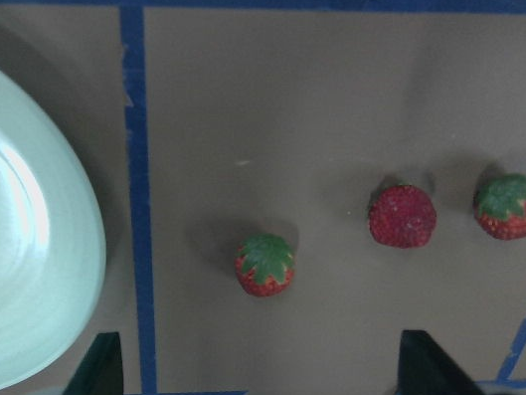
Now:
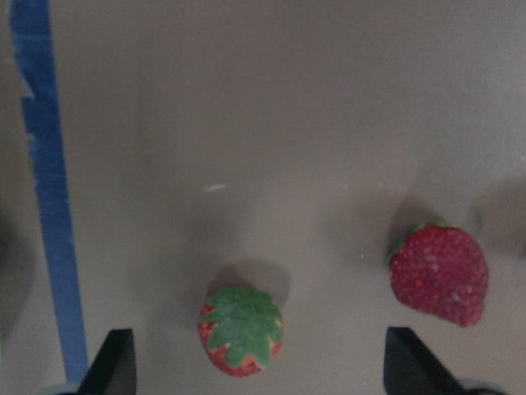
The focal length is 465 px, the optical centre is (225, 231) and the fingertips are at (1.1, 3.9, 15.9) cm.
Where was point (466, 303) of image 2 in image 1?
[416, 229]
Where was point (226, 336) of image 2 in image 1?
[253, 262]
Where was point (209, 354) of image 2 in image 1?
[241, 280]
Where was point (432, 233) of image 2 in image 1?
[393, 189]
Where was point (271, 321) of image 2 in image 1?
[285, 253]
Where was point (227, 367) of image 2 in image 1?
[255, 285]
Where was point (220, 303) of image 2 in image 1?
[249, 242]
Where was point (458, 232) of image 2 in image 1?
[411, 187]
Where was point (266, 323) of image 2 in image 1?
[281, 253]
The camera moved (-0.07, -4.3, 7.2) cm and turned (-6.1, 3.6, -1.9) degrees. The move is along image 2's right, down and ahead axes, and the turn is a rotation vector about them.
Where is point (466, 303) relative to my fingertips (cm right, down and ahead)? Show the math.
Match in image 1: (416, 229)
Lens distortion: small
Corrected for the turn = (416, 229) rotated by (6.1, -3.6, 1.9) degrees = (384, 186)
Shift in y = 186 − 303 = -117 px
Pixels from centre = 186 − 231 = -45 px
Depth = (focal length × move down − pixels from centre × move ahead) ÷ shift = (465 × (-4.3) − (-45) × 7.2) ÷ (-117) = (-1999.5 − (-324)) ÷ (-117) = -1675.5 ÷ (-117) = 14.3 cm
Right of the camera = (x − centre x) × depth ÷ focal length = (466 − 225) × 14.3 ÷ 465 = 7.4 cm
Down from the camera = (y − centre y) × depth ÷ focal length = (303 − 231) × 14.3 ÷ 465 = 2.2 cm
Offset = (right, down, depth) − fingertips = (7.4, 2.2, 14.3) − (1.1, 3.9, 15.9) = (6.3, -1.7, -1.6) cm
Would closing now pinch that exact spot? no
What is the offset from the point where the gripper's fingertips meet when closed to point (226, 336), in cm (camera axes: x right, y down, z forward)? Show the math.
Match in image 1: (253, 262)
Lens distortion: small
Corrected for the turn = (253, 262) rotated by (6.1, -3.6, 1.9) degrees = (223, 213)
Shift in y = 213 − 336 = -123 px
Pixels from centre = 213 − 231 = -18 px
Depth = (focal length × move down − pixels from centre × move ahead) ÷ shift = (465 × (-4.3) − (-18) × 7.2) ÷ (-123) = (-1999.5 − (-129.6)) ÷ (-123) = -1869.9 ÷ (-123) = 15.2 cm
Right of the camera = (x − centre x) × depth ÷ focal length = (226 − 225) × 15.2 ÷ 465 = 0.0 cm
Down from the camera = (y − centre y) × depth ÷ focal length = (336 − 231) × 15.2 ÷ 465 = 3.4 cm
Offset = (right, down, depth) − fingertips = (0.0, 3.4, 15.2) − (1.1, 3.9, 15.9) = (-1.1, -0.5, -0.7) cm
Would closing now pinch that exact spot? yes
